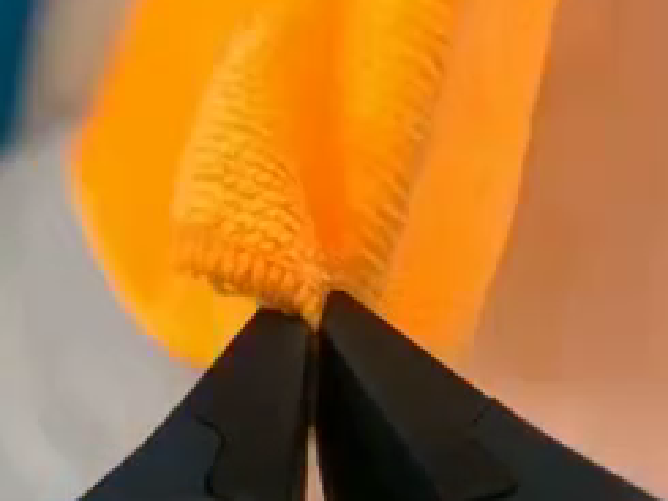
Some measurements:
> What is the distance between the camera and the spot at 402,401? Answer in a sentence.
It's 7.8 cm away.
> Guess how far the spot at 524,211 is from the lens. Answer in a sentence.
Its depth is about 31.5 cm.
> Kindly provide the distance between the spot at 541,412 and the spot at 628,211. Tell me briefly.
7.3 cm or so.
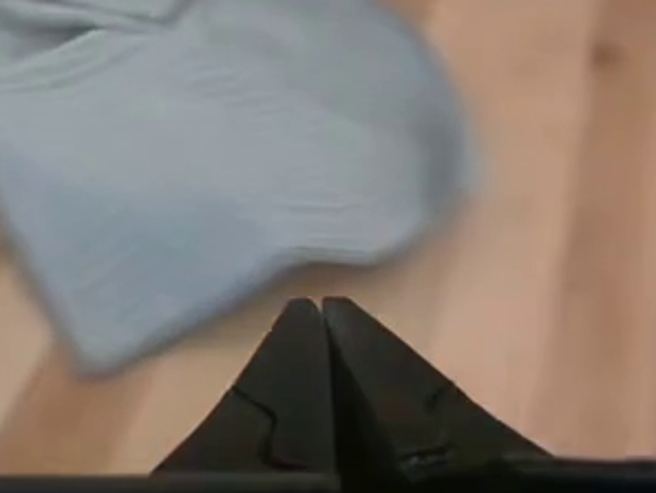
> What is the distance between the camera and the spot at 180,151? Answer in a sentence.
It's 28.1 cm away.
> Guess how far the spot at 323,396 is from the lens. Answer in a sentence.
Its depth is about 7.8 cm.
> Kindly provide the distance between the spot at 208,321 and the spot at 323,396. Tell me briefly.
20.2 cm or so.
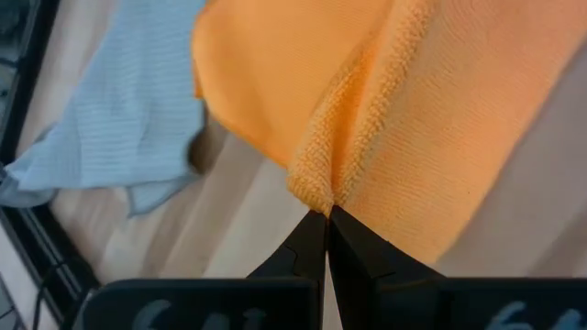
> What is the distance between the camera and the spot at 537,138? Answer in a sentence.
It's 15.5 cm away.
> Guess how far the spot at 516,172 is from the lens. Answer in a sentence.
Its depth is about 16.0 cm.
> Kindly provide the distance between the spot at 30,316 and the spot at 520,36. Tell me briefly.
63.3 cm or so.
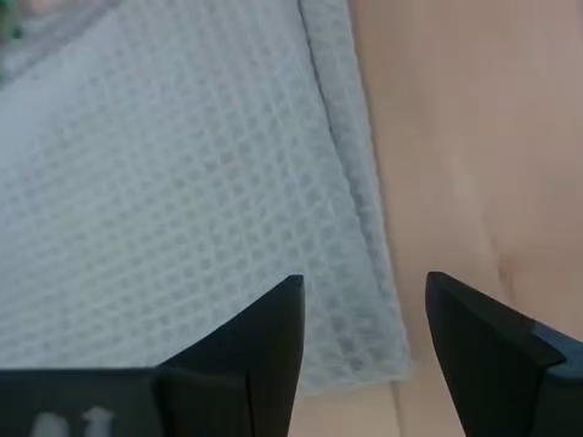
> What is the distance between the camera and the spot at 335,381? Answer in a sentence.
It's 13.4 cm away.
> Guess how far the spot at 350,412 is from the lens. Answer in a sentence.
Its depth is about 13.4 cm.
> Kindly provide the distance between the spot at 78,52 and the spot at 335,381. Tell me briefly.
18.4 cm or so.
